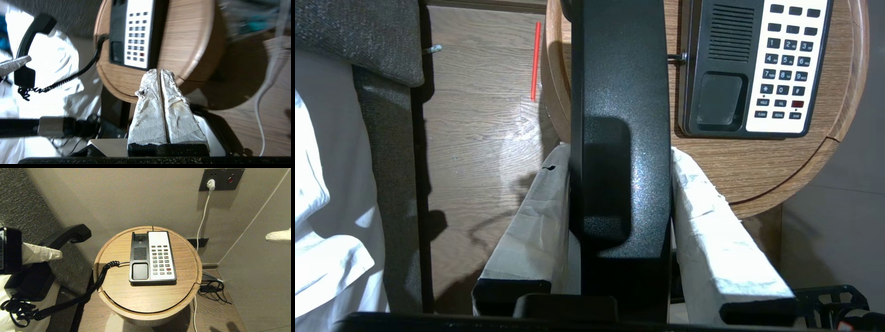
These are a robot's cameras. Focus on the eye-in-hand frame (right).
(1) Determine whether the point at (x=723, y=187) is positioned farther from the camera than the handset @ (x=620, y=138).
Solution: yes
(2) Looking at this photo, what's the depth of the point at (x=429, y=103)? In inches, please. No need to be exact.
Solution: 32 in
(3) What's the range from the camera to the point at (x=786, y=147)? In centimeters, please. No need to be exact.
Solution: 37 cm
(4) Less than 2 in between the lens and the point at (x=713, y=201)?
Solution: no
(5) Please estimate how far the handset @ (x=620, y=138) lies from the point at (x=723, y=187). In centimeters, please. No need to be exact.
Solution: 31 cm
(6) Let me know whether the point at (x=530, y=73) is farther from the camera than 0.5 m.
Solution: yes
